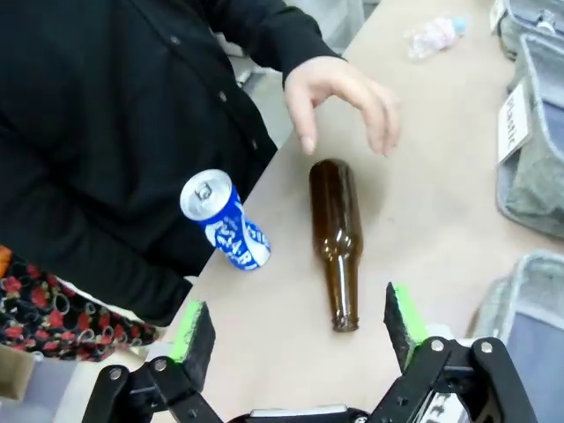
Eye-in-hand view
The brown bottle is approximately 5.0 cm in width.
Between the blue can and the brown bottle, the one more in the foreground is the blue can.
